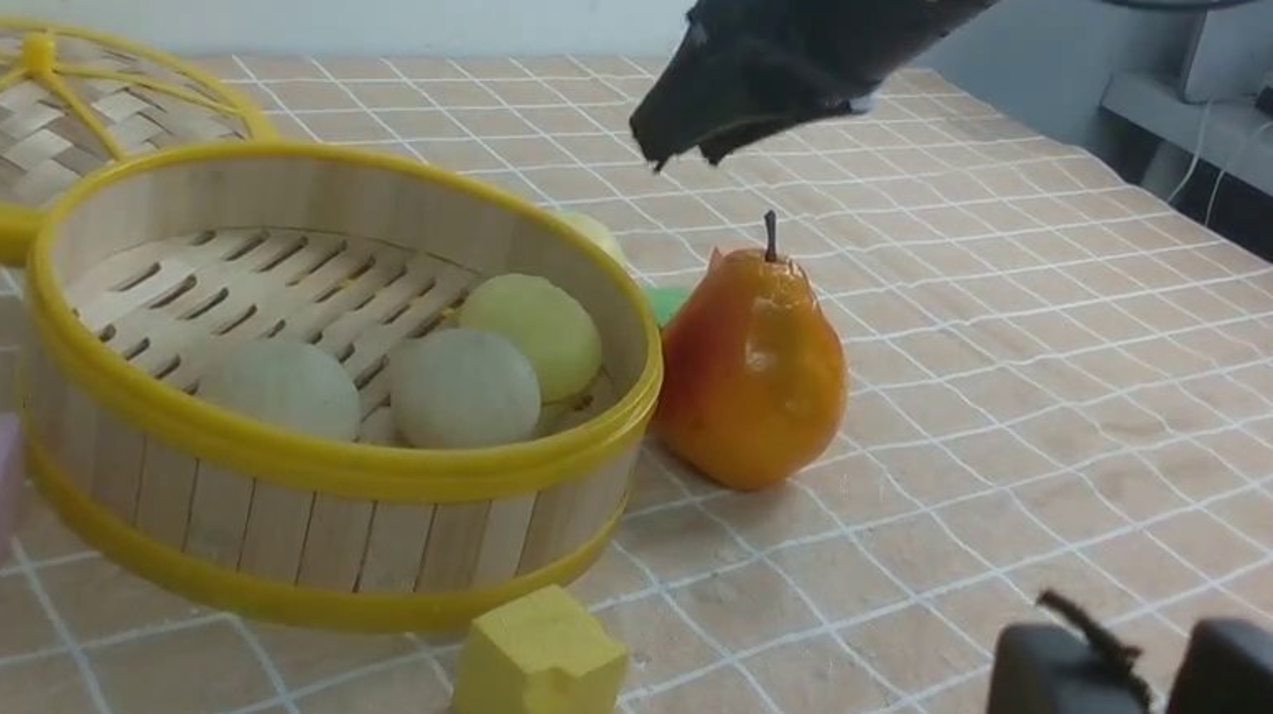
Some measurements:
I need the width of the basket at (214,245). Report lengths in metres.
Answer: Close to 0.197 meters.
